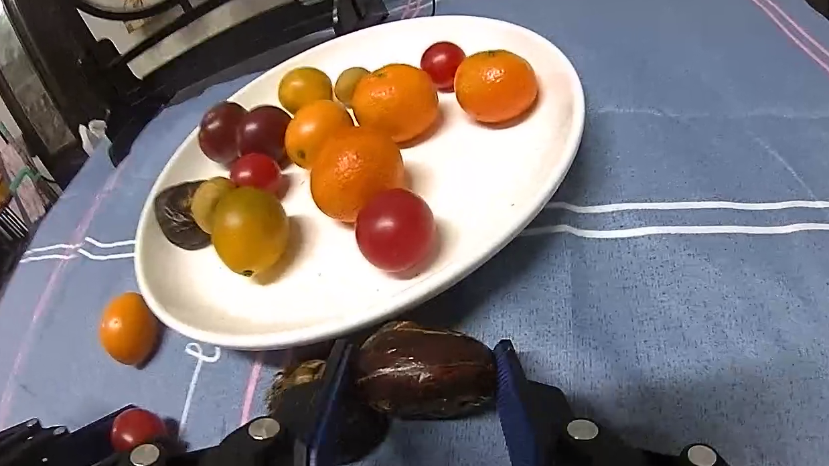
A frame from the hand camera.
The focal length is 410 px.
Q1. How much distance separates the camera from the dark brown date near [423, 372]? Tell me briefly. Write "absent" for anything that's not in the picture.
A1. 10.6 cm, roughly.

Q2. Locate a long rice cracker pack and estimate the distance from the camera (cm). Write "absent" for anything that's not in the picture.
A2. absent

